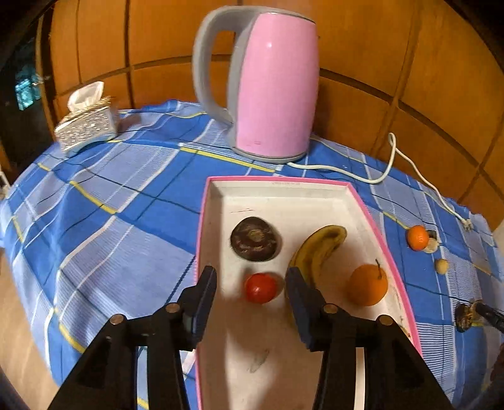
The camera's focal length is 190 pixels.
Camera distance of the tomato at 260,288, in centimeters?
Roughly 14.2 cm.

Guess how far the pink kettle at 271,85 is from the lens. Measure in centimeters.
Maybe 20.4 cm.

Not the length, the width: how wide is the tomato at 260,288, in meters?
0.026 m or so.

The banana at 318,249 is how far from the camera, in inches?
About 6.5 in.

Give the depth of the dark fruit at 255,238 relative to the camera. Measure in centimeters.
Roughly 17.1 cm.

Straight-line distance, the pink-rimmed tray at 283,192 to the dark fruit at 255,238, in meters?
I'd say 0.091 m.

